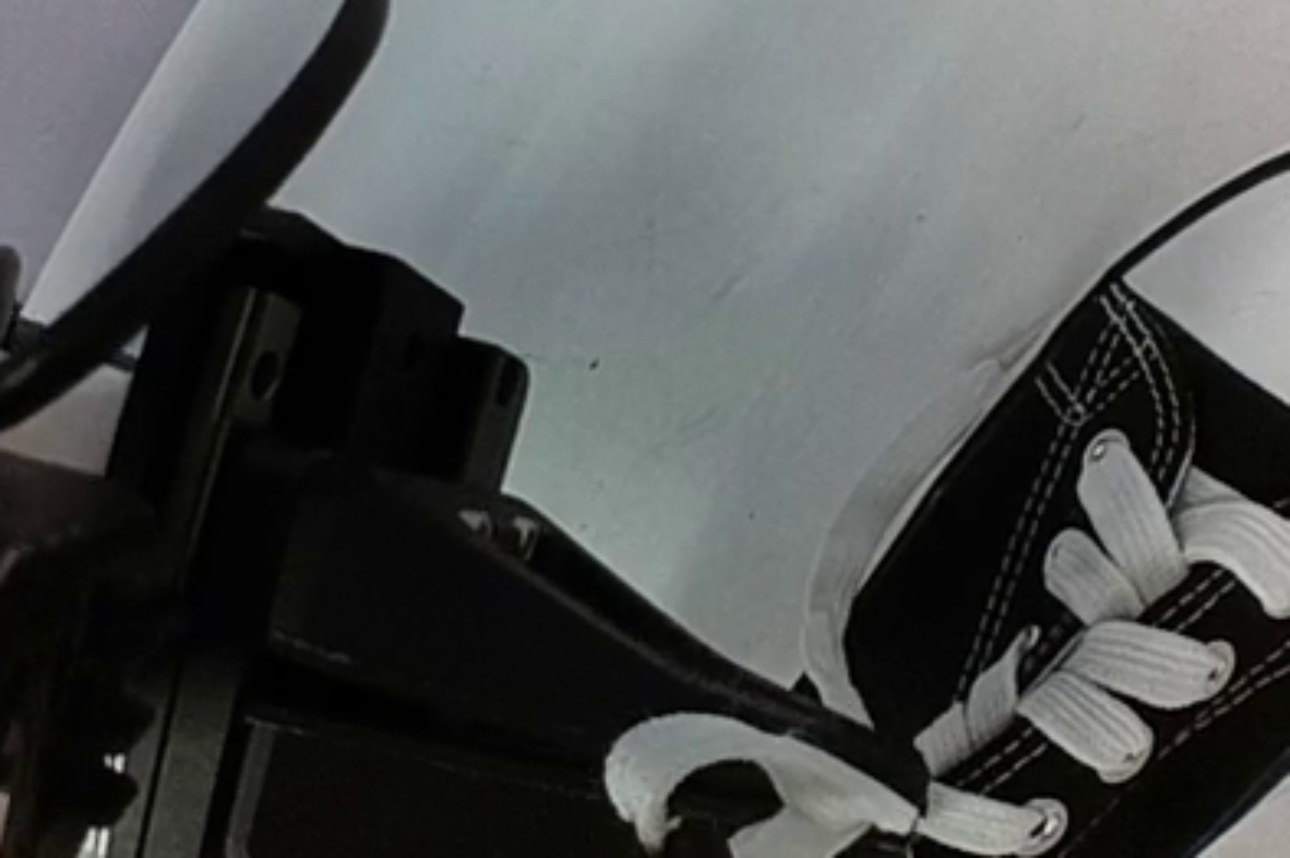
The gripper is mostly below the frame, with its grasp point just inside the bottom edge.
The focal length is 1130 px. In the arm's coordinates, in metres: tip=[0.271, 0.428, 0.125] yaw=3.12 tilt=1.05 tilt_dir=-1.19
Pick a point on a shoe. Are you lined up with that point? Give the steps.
Shoe: pixel (1173, 548)
Where the gripper would land if lowered straight down: (691, 854)
Error right in the image ≈ 0.034 m
Error up in the image ≈ 0.037 m
Image right, in the arm's axes = (cos(yaw), sin(yaw)) = (cos(3.12), sin(3.12)) = (-1.000, 0.022)
Image up, in the arm's axes = (-sin(yaw), cos(yaw)) = (-0.022, -1.000)
Move = error right · image right + error up · image up = 0.034 · (-1.000, 0.022) + 0.037 · (-0.022, -1.000) = (-0.035, -0.036) m
New position = tip + move = (0.271, 0.428) + (-0.035, -0.036) = (0.236, 0.392) m
Distance to move = √((-0.035)² + (-0.036)²) = 0.050 m
Lined up (within 0.02 m)? 0.050 ≥ 0.02, so no
